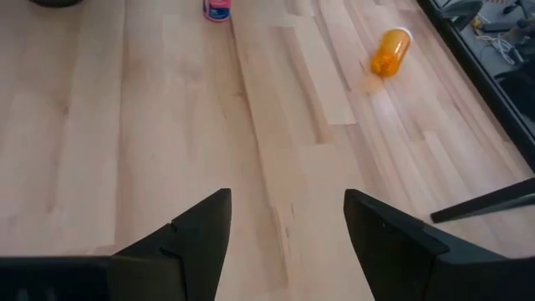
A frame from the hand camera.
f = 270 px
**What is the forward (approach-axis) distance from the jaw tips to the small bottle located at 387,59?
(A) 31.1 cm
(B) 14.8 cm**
A

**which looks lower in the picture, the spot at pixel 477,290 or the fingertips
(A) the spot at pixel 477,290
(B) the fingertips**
A

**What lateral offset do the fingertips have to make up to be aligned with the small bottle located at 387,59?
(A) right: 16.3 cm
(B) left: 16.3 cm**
A

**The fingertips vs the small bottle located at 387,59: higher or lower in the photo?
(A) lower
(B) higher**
A

